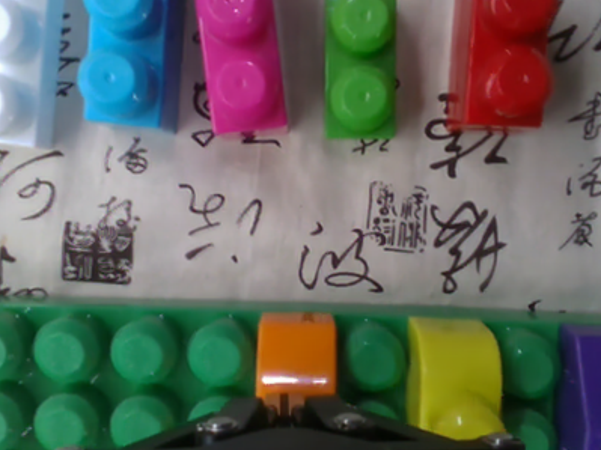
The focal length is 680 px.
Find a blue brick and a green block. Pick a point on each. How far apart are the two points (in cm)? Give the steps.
Blue brick: pixel (130, 72), depth: about 25.5 cm
Green block: pixel (360, 8), depth: about 27.3 cm
Gap across the image: about 9.3 cm
Depth gap = 27.3 - 25.5 = 1.8 cm
Total distance = sqrt(gap across the image^2 + depth gap^2) = sqrt(9.3^2 + 1.8^2) = 9.5 cm
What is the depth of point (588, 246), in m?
0.313
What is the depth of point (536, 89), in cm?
25.6
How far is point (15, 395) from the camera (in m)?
0.287
